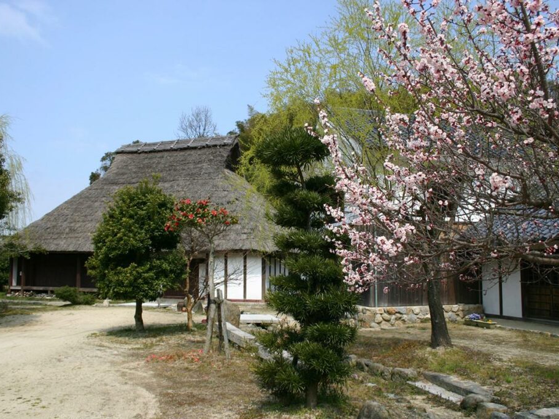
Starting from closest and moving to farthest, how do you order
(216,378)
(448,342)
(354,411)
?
(354,411)
(216,378)
(448,342)

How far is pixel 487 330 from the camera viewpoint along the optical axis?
1226 cm

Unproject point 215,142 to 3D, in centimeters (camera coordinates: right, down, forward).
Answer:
(-336, -352, 2532)

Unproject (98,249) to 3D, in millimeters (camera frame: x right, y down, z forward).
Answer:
(-4334, 955, 11625)

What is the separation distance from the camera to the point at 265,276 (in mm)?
18704

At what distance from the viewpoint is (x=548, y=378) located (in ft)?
23.9

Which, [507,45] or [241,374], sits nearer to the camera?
[507,45]

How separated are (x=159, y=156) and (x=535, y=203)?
2390 centimetres

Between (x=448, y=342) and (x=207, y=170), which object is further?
(x=207, y=170)

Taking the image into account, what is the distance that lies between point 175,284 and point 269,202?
3.37m

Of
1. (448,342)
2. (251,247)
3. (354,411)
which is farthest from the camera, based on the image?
(251,247)

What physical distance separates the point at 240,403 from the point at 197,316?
9730 millimetres

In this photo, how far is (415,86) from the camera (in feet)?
14.3

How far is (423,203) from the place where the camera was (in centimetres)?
501

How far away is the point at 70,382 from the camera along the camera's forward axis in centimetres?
731

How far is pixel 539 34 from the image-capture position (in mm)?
3549

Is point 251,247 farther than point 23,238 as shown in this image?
No

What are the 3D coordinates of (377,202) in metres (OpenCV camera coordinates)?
(1.10, -0.08, 5.48)

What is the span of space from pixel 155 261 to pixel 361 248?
6.46 m

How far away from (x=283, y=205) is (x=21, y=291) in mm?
19982

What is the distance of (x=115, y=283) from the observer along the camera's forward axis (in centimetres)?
1107

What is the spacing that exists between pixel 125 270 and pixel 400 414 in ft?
23.6

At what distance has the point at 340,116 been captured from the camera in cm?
1029
